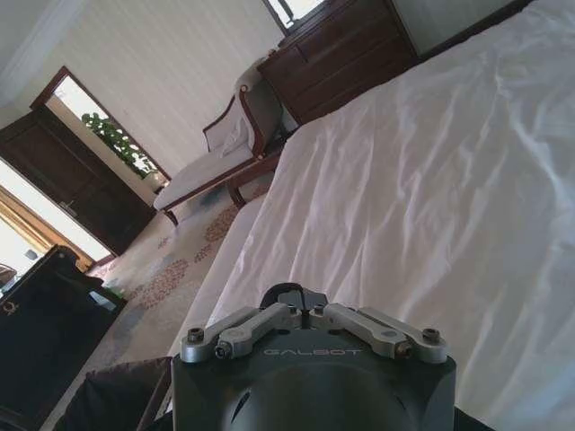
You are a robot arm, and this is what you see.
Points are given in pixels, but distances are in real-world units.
Can you measure the point at (333, 139) to the point at (50, 373)? No need to be exact. Answer in a sentence.
From the point at (333, 139) to the point at (50, 373) it is 2.8 m.
depth of the point at (99, 288)
No need to be exact. Answer in a sentence.
Along the camera's viewing axis, the point at (99, 288) is 3.2 m out.
how far is the point at (93, 92) from the point at (463, 24) in real life
No need to be exact. Answer in a sentence.
The point at (463, 24) and the point at (93, 92) are 3.7 m apart.
Compute the depth of the point at (93, 92) in camera coordinates. No need to be exact. Answer in a sentence.
Judging by eye, the point at (93, 92) is 3.9 m from the camera.
